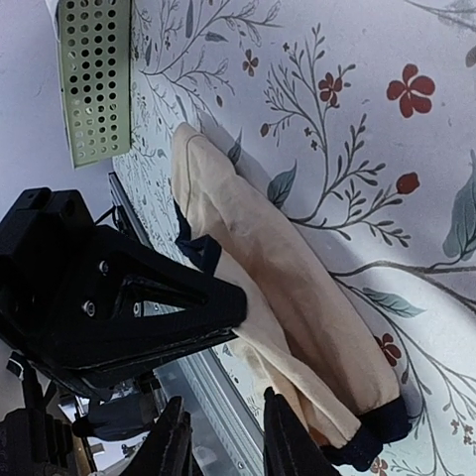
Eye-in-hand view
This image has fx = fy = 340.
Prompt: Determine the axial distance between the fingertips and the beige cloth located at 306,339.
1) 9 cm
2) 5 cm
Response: 2

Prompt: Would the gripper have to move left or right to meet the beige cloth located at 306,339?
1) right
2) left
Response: 1

